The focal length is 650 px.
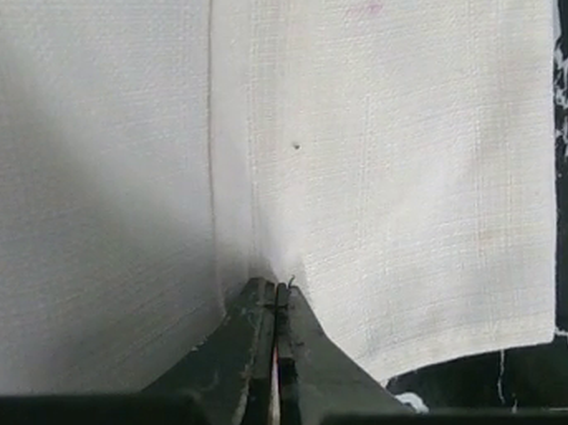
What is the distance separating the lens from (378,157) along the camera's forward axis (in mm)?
165

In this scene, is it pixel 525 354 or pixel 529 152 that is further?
pixel 525 354

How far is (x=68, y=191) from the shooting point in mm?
118

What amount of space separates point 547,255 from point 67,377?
0.486 ft

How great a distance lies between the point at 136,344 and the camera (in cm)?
13.5

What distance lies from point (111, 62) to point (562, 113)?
0.165 m

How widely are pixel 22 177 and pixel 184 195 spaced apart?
33 millimetres

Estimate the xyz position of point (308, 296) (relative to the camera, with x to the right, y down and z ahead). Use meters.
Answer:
(0.006, 0.021, 0.161)

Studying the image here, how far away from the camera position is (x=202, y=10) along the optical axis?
0.129 meters

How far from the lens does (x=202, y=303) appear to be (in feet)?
0.468

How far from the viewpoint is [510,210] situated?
19.2 centimetres

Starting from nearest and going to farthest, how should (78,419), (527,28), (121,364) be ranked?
(78,419), (121,364), (527,28)

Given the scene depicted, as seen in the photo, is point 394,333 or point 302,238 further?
point 394,333

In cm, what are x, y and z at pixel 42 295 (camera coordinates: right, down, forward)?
(-4.5, 1.5, 12.0)

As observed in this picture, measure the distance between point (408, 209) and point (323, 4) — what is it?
0.197 ft

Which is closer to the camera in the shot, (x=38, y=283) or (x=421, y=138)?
(x=38, y=283)

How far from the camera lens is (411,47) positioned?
0.536 ft

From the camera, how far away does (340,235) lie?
163 millimetres

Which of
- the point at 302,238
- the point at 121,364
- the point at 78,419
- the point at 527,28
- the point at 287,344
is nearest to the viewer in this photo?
the point at 78,419

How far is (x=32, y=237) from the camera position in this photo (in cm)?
11.6

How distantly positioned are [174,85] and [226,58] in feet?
0.043

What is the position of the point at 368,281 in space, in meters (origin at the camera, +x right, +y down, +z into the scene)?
(0.023, 0.019, 0.173)
